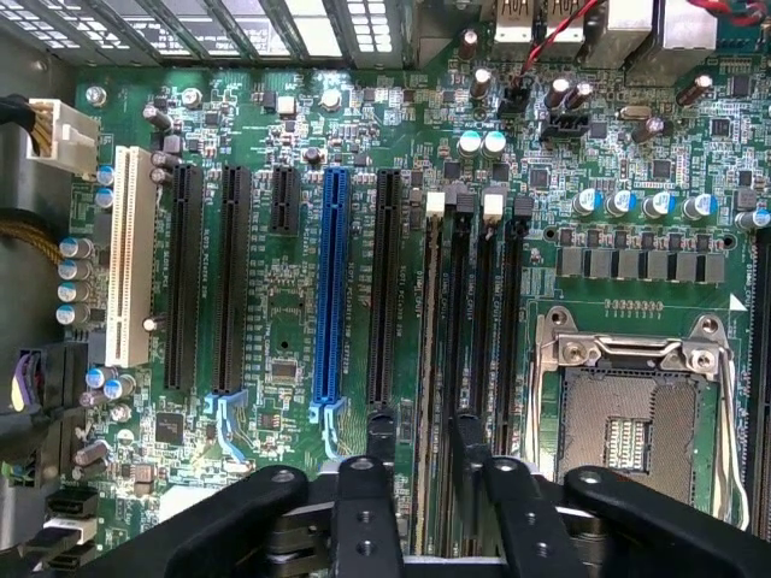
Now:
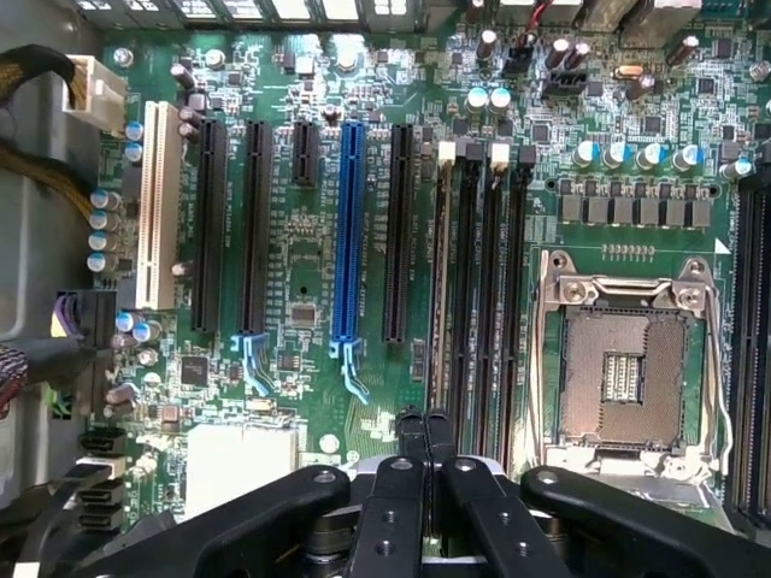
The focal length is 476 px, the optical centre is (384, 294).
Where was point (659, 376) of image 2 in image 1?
[667, 444]
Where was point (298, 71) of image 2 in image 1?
[278, 111]
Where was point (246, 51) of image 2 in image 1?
[224, 89]
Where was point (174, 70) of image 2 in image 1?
[146, 112]
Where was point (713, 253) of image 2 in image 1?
[728, 310]
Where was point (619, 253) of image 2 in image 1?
[624, 309]
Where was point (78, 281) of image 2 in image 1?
[47, 333]
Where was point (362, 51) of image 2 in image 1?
[347, 89]
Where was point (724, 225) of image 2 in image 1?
[740, 280]
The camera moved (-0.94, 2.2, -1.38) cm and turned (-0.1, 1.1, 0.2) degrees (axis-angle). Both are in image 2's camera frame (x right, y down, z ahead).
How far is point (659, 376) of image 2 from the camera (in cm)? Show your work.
In image 1: (667, 444)
Lens distortion: small
Corrected for the turn = (667, 444) rotated by (0.1, -1.1, -0.2) degrees = (655, 440)
Parallax in y = 440 - 376 = 64 px
Pixels from centre = 440 - 294 = 146 px
Depth = (focal length * move down - pixels from centre * move ahead) / parallax = (476 * 2.2 - 146 * (-1.38)) / 64 = (1047.2 - (-201.48)) / 64 = 1248.68 / 64 = 19.5 cm
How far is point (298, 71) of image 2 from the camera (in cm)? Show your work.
In image 1: (278, 111)
Lens distortion: small
Corrected for the turn = (278, 111) rotated by (0.1, -1.1, -0.2) degrees = (268, 110)
Parallax in y = 110 - 71 = 39 px
Pixels from centre = 110 - 294 = -184 px
Depth = (focal length * move down - pixels from centre * move ahead) / parallax = (476 * 2.2 - (-184) * (-1.38)) / 39 = (1047.2 - 253.92) / 39 = 793.28 / 39 = 20.3 cm
